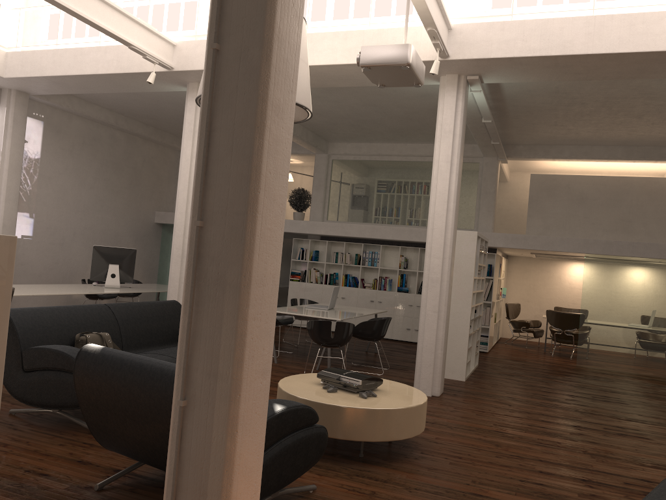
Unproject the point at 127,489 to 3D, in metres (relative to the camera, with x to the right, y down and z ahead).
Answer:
(-1.61, 1.88, 4.53)

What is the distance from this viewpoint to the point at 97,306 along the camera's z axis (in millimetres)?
7317

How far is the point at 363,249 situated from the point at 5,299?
43.5ft

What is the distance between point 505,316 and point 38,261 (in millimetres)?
12512

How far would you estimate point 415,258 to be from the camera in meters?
15.4

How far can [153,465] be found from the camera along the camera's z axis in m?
4.25

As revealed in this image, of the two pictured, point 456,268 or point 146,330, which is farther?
point 456,268

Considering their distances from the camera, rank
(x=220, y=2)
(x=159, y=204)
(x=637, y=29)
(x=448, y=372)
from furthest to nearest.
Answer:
1. (x=159, y=204)
2. (x=448, y=372)
3. (x=637, y=29)
4. (x=220, y=2)

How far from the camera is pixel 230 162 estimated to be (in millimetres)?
3033

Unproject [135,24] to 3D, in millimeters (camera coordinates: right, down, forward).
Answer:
(-3115, -3557, 9103)

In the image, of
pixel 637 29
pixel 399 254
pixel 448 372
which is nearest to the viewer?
pixel 637 29

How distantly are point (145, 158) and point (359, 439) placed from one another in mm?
13594

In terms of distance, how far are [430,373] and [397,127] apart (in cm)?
717

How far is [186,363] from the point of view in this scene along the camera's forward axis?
9.99 ft

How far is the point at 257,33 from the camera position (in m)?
3.02

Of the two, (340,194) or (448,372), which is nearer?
(448,372)

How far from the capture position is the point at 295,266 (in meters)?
16.6

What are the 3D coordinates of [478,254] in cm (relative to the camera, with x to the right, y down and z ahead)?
(277, 8, 1100)

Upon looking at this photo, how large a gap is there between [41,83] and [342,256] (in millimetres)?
8247

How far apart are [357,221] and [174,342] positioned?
8.82m

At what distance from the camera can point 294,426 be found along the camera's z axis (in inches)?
173

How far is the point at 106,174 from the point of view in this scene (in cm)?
1552
